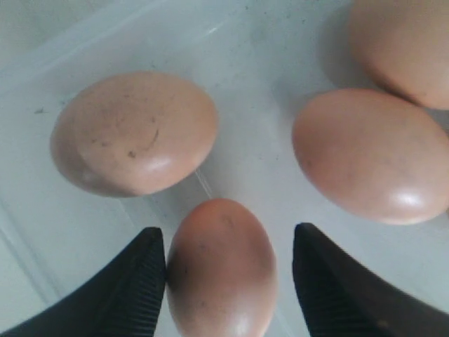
(1) What is the distance between the camera and the brown egg near x=223, y=283?
Options: 38.4 centimeters | 20.5 centimeters | 10.9 centimeters
Solution: 10.9 centimeters
(2) sideways + vertical offset from gripper axis to the smaller-looking egg near x=370, y=149
Options: left 4.4 centimeters, then down 3.8 centimeters | right 4.4 centimeters, then down 3.8 centimeters | right 4.4 centimeters, then up 3.8 centimeters | left 4.4 centimeters, then up 3.8 centimeters
Solution: right 4.4 centimeters, then up 3.8 centimeters
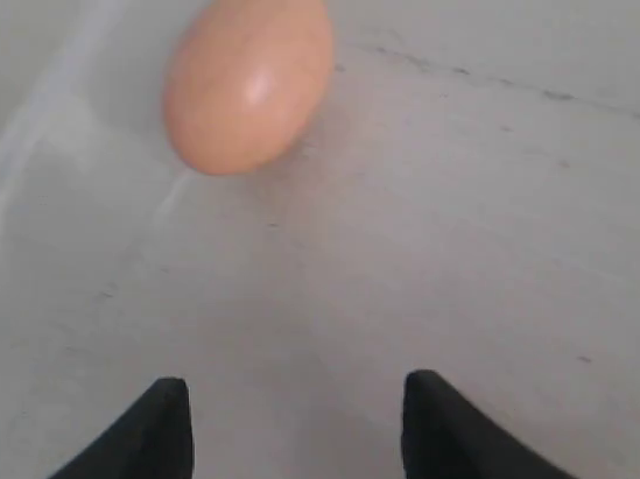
(3) What is the distance between the camera and the brown egg?
Options: 6.9 centimeters | 14.8 centimeters | 31.5 centimeters | 3.3 centimeters
Solution: 14.8 centimeters
(4) sideways + vertical offset from gripper axis to the brown egg
Options: left 1.0 centimeters, then up 6.9 centimeters | left 1.0 centimeters, then down 6.9 centimeters
Solution: left 1.0 centimeters, then up 6.9 centimeters
